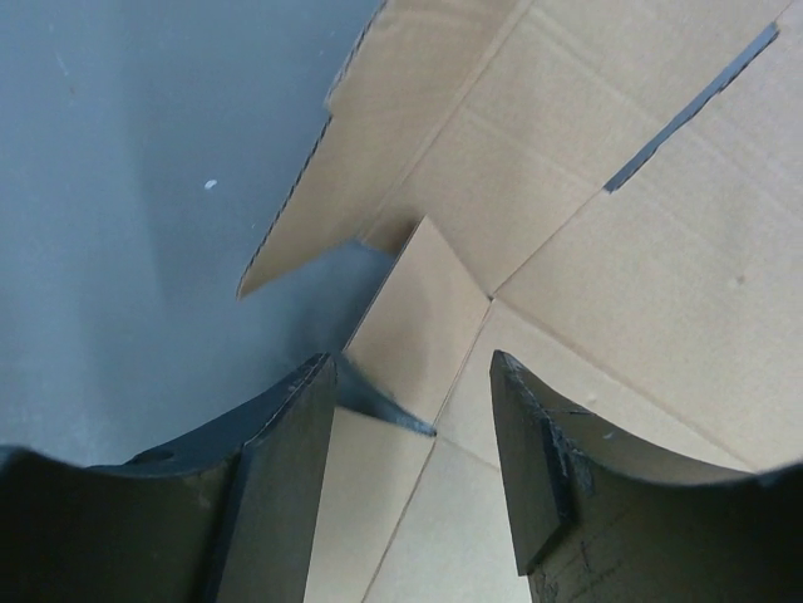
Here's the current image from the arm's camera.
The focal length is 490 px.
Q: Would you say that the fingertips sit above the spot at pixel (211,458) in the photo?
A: Yes.
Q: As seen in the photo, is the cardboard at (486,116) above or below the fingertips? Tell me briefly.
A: The cardboard at (486,116) appears above the fingertips in the photo.
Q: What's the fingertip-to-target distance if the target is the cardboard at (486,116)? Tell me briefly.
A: Around 3.0 inches to the cardboard at (486,116).
